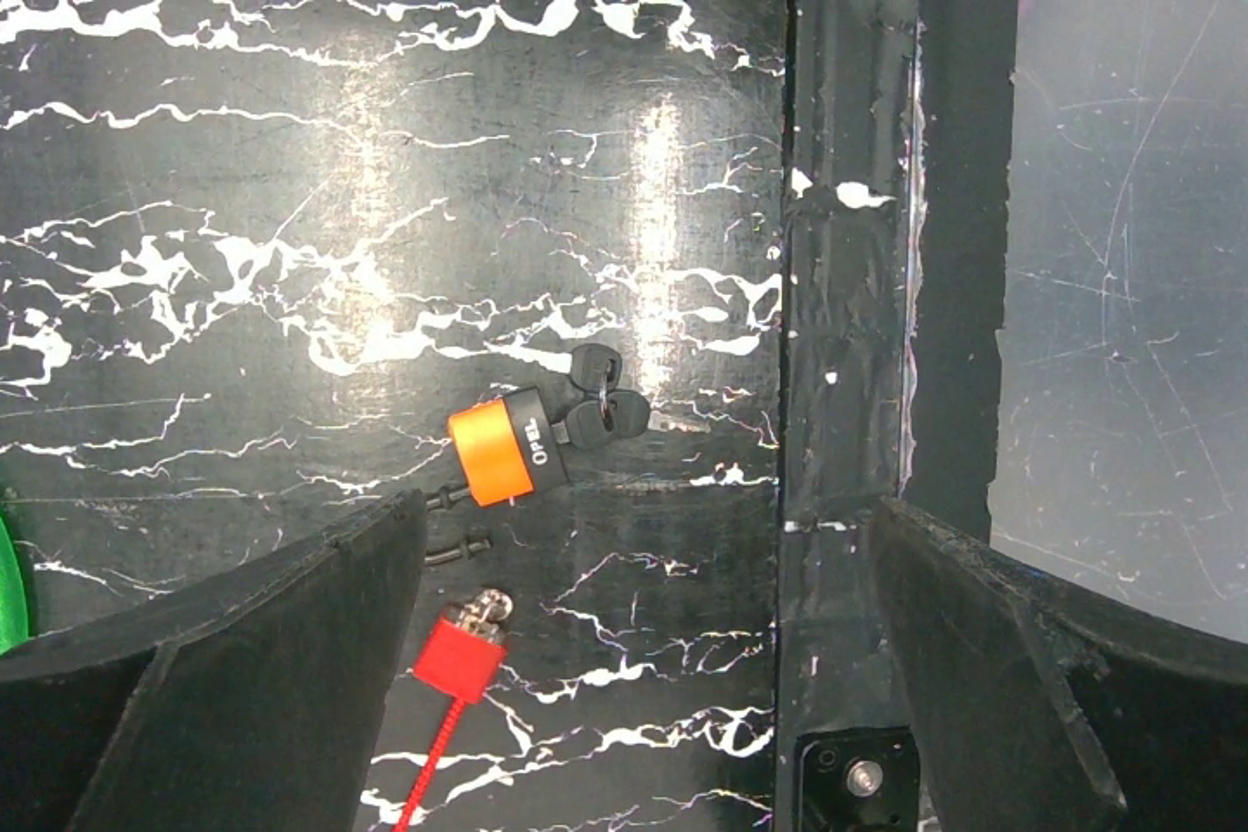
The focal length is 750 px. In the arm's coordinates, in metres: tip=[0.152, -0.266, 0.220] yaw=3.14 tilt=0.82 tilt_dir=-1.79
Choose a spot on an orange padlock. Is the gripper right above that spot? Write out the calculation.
Orange padlock: pixel (503, 451)
Where the gripper would land: (554, 429)
Offset right in the image: about -0.022 m
Offset up in the image: about -0.010 m
Image right, in the arm's axes = (cos(yaw), sin(yaw)) = (cos(3.14), sin(3.14)) = (-1.000, 0.002)
Image up, in the arm's axes = (-sin(yaw), cos(yaw)) = (-0.002, -1.000)
Move = offset right * image right + offset up * image up = -0.022 * (-1.000, 0.002) + (-0.010) * (-0.002, -1.000) = (0.022, 0.010) m
Goal = tip + move = (0.152, -0.266) + (0.022, 0.010) = (0.174, -0.256) m
Distance to move = sqrt(0.022^2 + 0.010^2) = 0.024 m
Lined up (within 0.02 m)? 0.024 >= 0.02, so no
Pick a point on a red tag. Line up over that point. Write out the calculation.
Red tag: pixel (455, 656)
Where the gripper would land: (554, 429)
Offset right in the image: about -0.044 m
Offset up in the image: about -0.100 m
Image right, in the arm's axes = (cos(yaw), sin(yaw)) = (cos(3.14), sin(3.14)) = (-1.000, 0.002)
Image up, in the arm's axes = (-sin(yaw), cos(yaw)) = (-0.002, -1.000)
Move = offset right * image right + offset up * image up = -0.044 * (-1.000, 0.002) + (-0.100) * (-0.002, -1.000) = (0.044, 0.100) m
Goal = tip + move = (0.152, -0.266) + (0.044, 0.100) = (0.196, -0.166) m
Distance to move = sqrt(0.044^2 + 0.100^2) = 0.109 m
Lined up before moving (within 0.02 m)? 0.109 >= 0.02, so no
